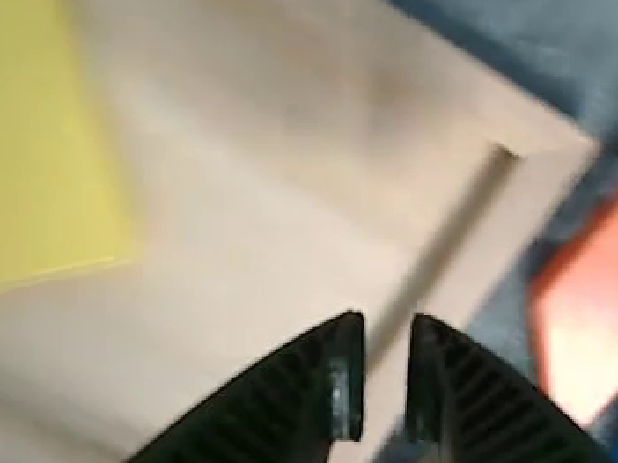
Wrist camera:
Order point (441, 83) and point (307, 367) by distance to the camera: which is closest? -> point (307, 367)
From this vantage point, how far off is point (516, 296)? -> 15.6 centimeters
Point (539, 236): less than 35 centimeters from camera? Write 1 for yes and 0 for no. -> 1
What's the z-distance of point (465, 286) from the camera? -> 14.7 centimeters
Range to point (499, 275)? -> 14.6 centimeters
